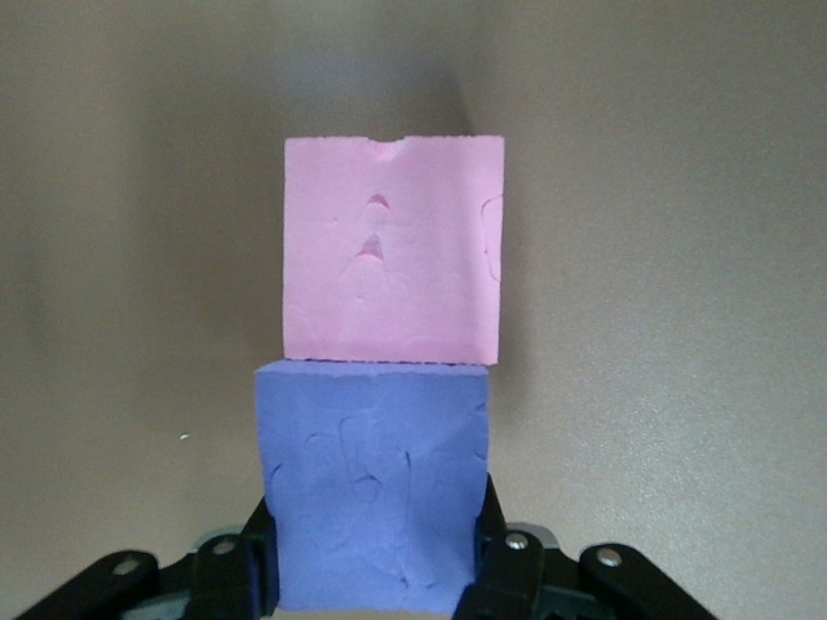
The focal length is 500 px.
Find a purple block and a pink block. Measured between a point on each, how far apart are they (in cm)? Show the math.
Purple block: at (372, 499), depth ≈ 12.3 cm
Pink block: at (392, 252), depth ≈ 13.7 cm
Offset across the image ≈ 6.3 cm
Depth offset = 13.7 - 12.3 = 1.4 cm
Distance = √(offset across the image² + depth offset²) = √(6.3² + 1.4²) = 6.5 cm
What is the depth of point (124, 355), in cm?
21.7
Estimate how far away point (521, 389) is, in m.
0.19
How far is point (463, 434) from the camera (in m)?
0.12
